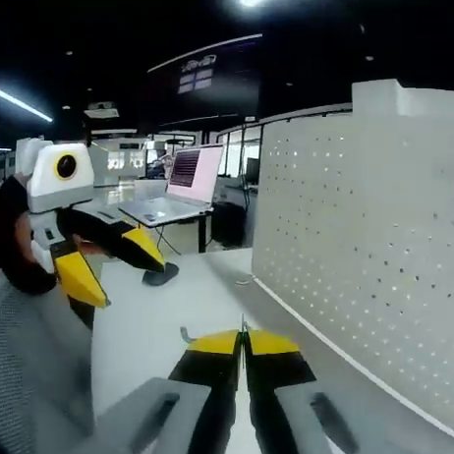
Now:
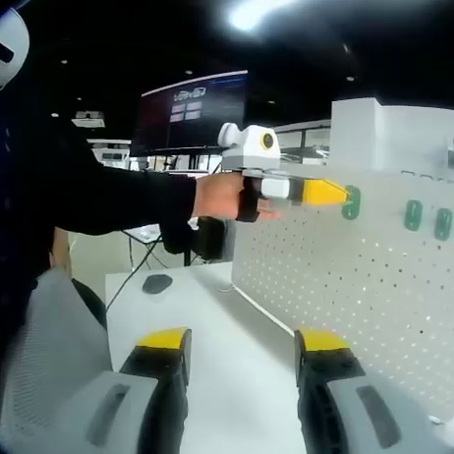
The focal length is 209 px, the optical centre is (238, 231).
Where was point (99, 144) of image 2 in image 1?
[115, 135]
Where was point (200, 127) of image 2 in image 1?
[212, 96]
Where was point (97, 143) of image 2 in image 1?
[113, 134]
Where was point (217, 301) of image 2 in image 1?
[232, 296]
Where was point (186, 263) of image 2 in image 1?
[201, 249]
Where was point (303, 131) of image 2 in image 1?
[323, 114]
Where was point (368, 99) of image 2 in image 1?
[389, 81]
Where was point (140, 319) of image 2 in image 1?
[133, 319]
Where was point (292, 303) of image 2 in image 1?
[328, 301]
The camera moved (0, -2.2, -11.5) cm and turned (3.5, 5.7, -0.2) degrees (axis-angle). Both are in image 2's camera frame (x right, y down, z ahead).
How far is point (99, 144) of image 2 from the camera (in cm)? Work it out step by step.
In image 1: (115, 135)
Lens distortion: too large to triangulate
Depth by eye: about 460.0 cm
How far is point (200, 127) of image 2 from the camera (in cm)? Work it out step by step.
In image 1: (212, 96)
Lens distortion: too large to triangulate
Depth by eye: about 71.9 cm
